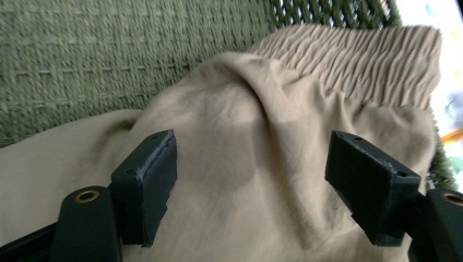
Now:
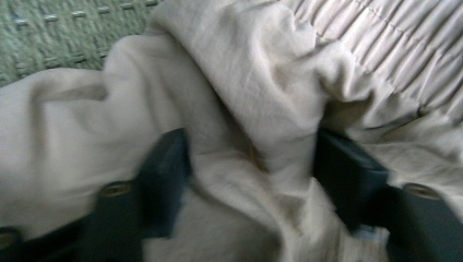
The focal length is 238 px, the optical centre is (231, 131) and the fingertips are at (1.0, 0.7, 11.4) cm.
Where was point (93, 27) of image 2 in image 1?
[133, 77]
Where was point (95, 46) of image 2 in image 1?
[132, 88]
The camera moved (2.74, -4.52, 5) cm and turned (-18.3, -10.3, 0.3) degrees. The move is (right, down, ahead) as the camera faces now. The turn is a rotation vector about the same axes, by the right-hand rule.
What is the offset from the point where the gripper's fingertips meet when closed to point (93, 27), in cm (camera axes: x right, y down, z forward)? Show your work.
In image 1: (133, 77)
Lens distortion: small
Without the rotation = (133, 77) rotated by (18.3, 10.3, -0.3) degrees = (170, -6)
Parallax in x = 170 − 93 = 77 px
Pixels from centre = 170 − 231 = -61 px
Depth = (focal length × move right − pixels from centre × move ahead) ÷ parallax = (238 × 2.74 − (-61) × 5) ÷ 77 = (652.12 − (-305)) ÷ 77 = 957.12 ÷ 77 = 12.4 cm
Right of the camera = (x − centre x) × depth ÷ focal length = (93 − 231) × 12.4 ÷ 238 = -7.2 cm
Down from the camera = (y − centre y) × depth ÷ focal length = (27 − 131) × 12.4 ÷ 238 = -5.4 cm
From the fingertips = (right, down, depth) − fingertips = (-7.2, -5.4, 12.4) − (1.0, 0.7, 11.4) = (-8.2, -6.1, 1.0) cm
Between the fingers? no
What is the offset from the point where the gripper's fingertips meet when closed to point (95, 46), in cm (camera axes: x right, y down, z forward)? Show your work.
In image 1: (132, 88)
Lens distortion: small
Without the rotation = (132, 88) rotated by (18.3, 10.3, -0.3) degrees = (171, 7)
Parallax in x = 171 − 95 = 76 px
Pixels from centre = 171 − 231 = -60 px
Depth = (focal length × move right − pixels from centre × move ahead) ÷ parallax = (238 × 2.74 − (-60) × 5) ÷ 76 = (652.12 − (-300)) ÷ 76 = 952.12 ÷ 76 = 12.5 cm
Right of the camera = (x − centre x) × depth ÷ focal length = (95 − 231) × 12.5 ÷ 238 = -7.1 cm
Down from the camera = (y − centre y) × depth ÷ focal length = (46 − 131) × 12.5 ÷ 238 = -4.5 cm
From the fingertips = (right, down, depth) − fingertips = (-7.1, -4.5, 12.5) − (1.0, 0.7, 11.4) = (-8.1, -5.2, 1.1) cm
Between the fingers? no
